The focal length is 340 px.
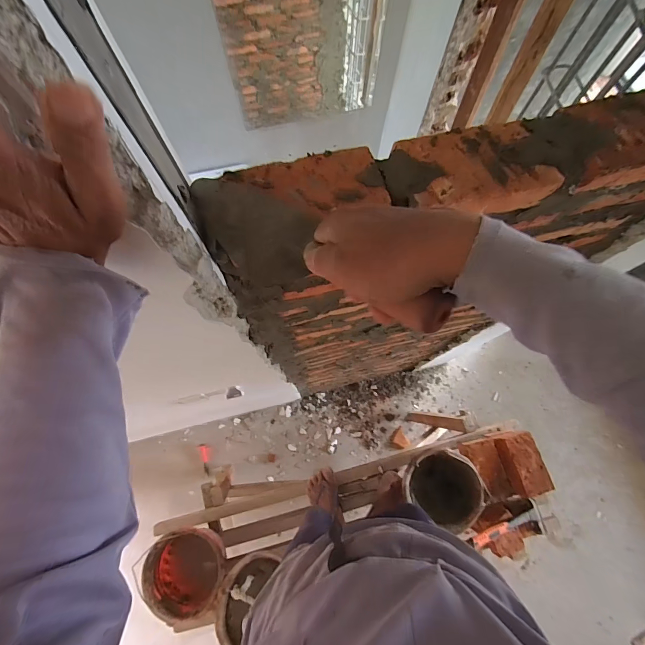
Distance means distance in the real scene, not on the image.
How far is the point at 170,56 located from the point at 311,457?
1960 millimetres

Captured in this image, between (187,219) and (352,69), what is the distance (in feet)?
7.745

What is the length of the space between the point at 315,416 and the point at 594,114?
74.42 inches

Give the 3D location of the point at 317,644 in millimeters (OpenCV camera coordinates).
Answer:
(-4, 227, 242)

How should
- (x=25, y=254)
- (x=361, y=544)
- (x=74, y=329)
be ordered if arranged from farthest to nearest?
(x=361, y=544) > (x=74, y=329) > (x=25, y=254)

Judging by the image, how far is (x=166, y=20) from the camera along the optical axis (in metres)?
1.143

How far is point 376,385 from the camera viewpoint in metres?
2.112

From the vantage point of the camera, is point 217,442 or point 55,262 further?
point 217,442

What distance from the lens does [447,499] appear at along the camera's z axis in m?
1.120

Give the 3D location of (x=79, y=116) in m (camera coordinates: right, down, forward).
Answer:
(-0.102, -0.086, 0.144)

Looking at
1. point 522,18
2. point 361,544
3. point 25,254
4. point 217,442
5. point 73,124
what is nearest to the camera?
point 73,124

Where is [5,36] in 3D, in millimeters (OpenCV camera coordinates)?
(-129, -116, 140)

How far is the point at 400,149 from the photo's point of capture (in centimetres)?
40.8

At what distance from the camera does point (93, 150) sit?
6.15 inches

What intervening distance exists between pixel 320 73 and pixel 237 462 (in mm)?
2566

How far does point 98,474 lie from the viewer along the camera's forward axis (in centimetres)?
23.8

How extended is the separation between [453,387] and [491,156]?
6.215 feet

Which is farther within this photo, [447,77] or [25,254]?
[447,77]

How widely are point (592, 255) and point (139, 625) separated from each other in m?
2.464

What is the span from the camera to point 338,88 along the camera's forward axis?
2386 mm

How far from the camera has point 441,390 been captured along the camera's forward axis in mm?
2095

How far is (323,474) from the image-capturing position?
1.206m
